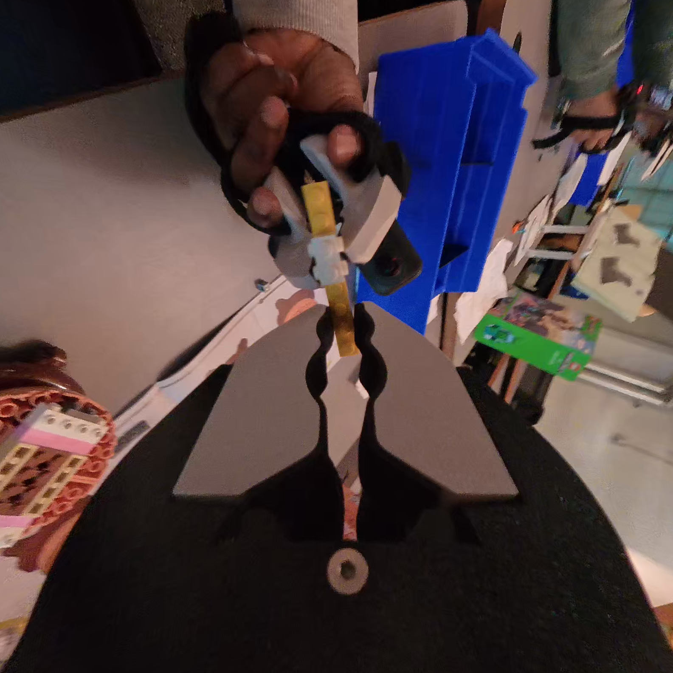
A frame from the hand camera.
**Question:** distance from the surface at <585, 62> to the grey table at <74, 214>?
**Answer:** 76.2cm.

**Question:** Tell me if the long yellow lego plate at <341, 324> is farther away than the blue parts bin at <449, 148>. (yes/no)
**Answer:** No.

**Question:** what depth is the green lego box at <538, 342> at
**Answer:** 82.2cm.

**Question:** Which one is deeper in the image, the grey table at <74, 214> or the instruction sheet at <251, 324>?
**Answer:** The instruction sheet.

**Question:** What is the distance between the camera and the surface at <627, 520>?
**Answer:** 403.4cm.

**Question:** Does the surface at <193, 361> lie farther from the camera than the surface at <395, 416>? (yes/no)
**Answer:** Yes.

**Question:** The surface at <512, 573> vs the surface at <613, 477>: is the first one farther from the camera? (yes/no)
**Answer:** No.

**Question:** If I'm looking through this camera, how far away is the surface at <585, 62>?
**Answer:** 54.6cm.

